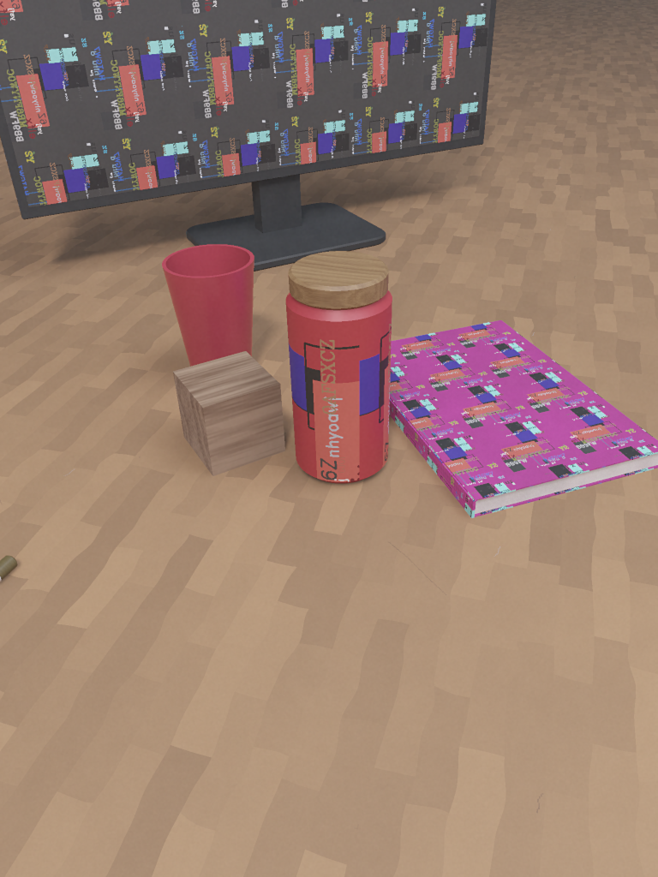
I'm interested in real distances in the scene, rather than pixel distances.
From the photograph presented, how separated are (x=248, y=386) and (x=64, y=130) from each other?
0.424 metres

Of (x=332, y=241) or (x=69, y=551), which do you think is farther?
(x=332, y=241)

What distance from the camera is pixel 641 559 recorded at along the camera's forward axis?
0.433m

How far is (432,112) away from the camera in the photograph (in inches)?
36.23

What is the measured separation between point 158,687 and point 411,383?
31.5cm

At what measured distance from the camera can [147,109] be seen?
76.1 centimetres

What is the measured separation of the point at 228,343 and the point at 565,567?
0.314m

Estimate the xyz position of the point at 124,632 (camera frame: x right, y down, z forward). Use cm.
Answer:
(-11.3, 10.7, 39.7)

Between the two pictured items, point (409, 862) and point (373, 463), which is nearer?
point (409, 862)

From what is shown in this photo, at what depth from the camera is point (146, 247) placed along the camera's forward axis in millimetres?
904

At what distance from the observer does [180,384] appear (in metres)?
0.512

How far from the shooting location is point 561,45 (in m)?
2.410

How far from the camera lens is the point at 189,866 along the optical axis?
11.64 inches

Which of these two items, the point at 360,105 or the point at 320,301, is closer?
the point at 320,301

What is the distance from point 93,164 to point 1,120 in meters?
0.095

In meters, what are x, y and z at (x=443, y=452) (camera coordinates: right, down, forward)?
(0.080, 0.010, 0.502)

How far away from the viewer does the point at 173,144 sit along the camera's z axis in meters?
0.791
